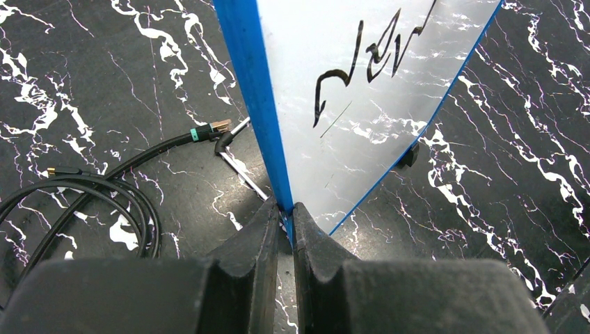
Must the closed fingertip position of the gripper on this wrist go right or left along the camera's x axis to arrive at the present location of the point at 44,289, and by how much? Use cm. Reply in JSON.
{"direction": "left", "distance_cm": 2.3}

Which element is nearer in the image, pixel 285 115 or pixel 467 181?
pixel 285 115

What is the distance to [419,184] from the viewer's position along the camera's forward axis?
35.8cm

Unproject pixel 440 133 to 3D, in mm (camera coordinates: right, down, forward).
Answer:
(192, -46, 379)

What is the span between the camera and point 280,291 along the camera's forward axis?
0.989 ft

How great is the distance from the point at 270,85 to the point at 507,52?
510mm

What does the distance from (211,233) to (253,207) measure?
0.049 m

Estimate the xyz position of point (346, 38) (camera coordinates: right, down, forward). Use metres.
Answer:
(0.014, -0.033, 0.075)

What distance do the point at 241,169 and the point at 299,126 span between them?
237 mm

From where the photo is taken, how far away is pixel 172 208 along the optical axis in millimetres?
297

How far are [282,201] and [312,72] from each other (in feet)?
0.201

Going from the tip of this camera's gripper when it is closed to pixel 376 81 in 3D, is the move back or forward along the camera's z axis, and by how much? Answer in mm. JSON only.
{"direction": "back", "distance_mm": 40}

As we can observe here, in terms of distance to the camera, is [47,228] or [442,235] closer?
[47,228]

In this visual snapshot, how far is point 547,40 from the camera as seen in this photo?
1.485ft

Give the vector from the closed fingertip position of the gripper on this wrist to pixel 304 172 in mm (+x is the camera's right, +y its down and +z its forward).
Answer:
(8, -17, -32)

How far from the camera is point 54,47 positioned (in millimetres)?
308

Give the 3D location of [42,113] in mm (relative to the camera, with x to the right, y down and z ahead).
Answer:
(-243, -56, 292)

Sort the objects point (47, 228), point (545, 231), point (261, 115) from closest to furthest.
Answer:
point (261, 115), point (47, 228), point (545, 231)

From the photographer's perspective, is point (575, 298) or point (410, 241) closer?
point (410, 241)

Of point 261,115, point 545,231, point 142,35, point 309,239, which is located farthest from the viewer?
point 545,231

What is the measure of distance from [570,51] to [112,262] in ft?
2.123

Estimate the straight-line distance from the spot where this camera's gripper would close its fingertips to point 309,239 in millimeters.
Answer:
58

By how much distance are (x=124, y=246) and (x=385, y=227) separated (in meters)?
0.270

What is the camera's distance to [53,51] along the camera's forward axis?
1.005 ft

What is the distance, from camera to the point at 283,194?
11.6cm

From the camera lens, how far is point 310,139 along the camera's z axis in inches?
3.96

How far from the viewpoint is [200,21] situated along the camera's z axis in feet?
1.133
